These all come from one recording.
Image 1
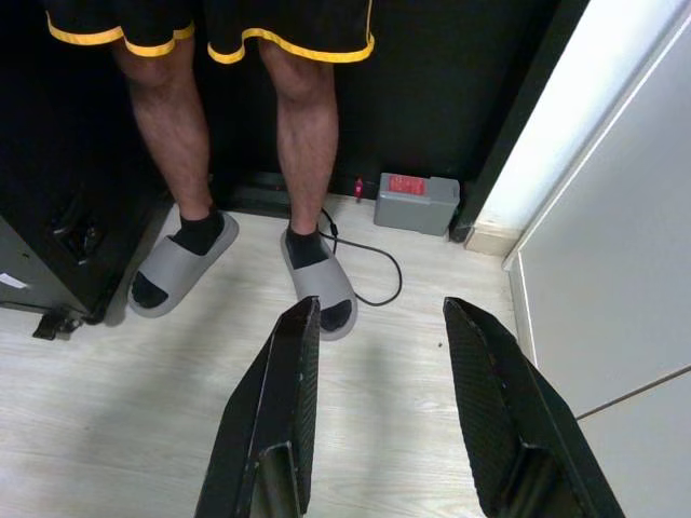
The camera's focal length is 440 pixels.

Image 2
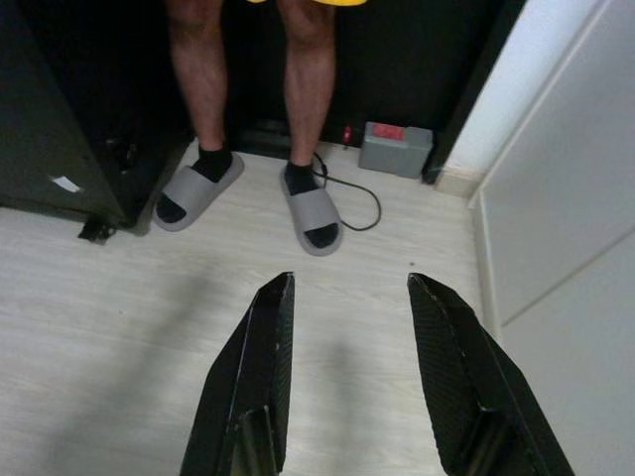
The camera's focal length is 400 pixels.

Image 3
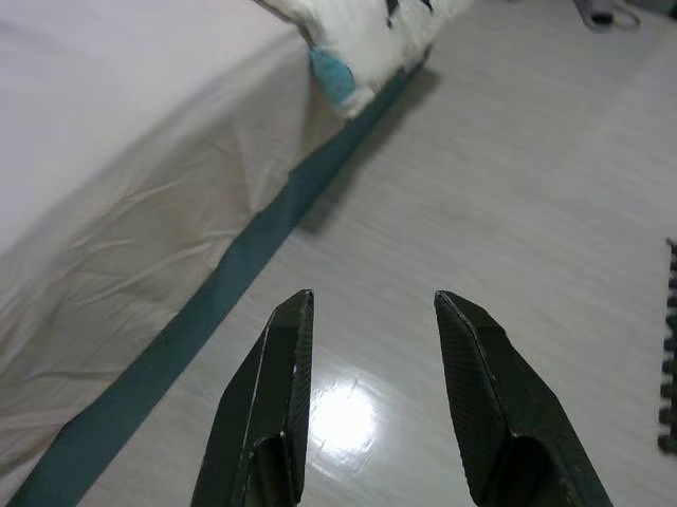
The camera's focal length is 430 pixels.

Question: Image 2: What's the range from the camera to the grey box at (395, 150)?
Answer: 40.7 inches or so.

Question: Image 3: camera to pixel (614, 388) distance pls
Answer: The camera is 33.2 inches from pixel (614, 388).

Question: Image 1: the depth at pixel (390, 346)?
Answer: About 34.0 inches from the camera.

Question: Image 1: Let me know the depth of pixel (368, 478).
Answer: It's roughly 28.3 inches from the lens.

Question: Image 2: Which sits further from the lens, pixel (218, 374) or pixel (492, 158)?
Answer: Pixel (492, 158), by depth.

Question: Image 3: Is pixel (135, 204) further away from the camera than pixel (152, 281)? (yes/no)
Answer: no

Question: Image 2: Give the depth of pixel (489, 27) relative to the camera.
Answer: Roughly 30.6 inches.

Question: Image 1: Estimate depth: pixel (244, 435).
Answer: Roughly 2.7 inches from the viewpoint.

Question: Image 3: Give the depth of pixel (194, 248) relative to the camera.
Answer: That's 23.5 inches.

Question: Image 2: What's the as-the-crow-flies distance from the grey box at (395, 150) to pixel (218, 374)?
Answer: Somewhere around 39.9 inches.

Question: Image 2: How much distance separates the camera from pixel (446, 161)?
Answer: Roughly 40.5 inches from the viewpoint.

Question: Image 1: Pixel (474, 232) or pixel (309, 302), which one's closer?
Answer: Pixel (309, 302), by the look of it.

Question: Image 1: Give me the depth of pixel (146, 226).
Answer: It's roughly 34.7 inches from the lens.

